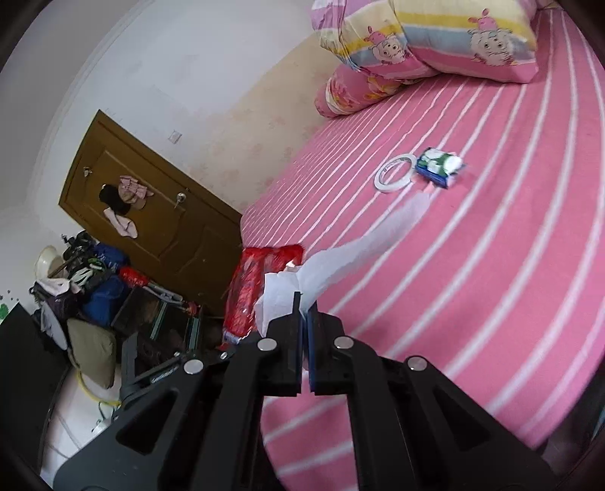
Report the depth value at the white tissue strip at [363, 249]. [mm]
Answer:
Roughly 132 mm.
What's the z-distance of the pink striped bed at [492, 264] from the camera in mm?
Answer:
Somewhere near 189 mm.
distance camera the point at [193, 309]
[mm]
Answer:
It's 1728 mm away.
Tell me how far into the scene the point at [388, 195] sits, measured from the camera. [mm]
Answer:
Close to 413 mm.
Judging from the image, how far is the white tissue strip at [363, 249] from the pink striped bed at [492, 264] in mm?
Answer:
The distance is about 179 mm.
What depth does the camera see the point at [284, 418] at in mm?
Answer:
Around 278 mm.
